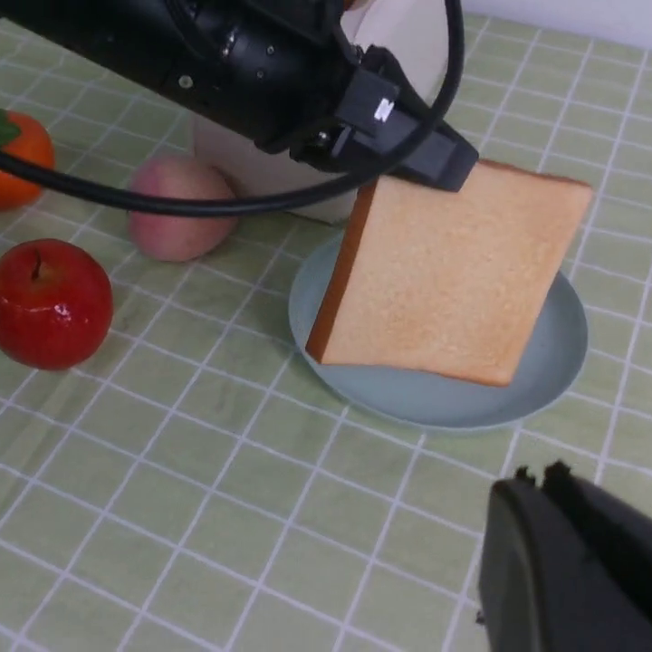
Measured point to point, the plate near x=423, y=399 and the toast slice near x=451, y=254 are 123 mm apart.
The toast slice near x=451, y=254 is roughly 112 mm across.
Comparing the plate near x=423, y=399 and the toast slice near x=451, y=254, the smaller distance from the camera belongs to the toast slice.
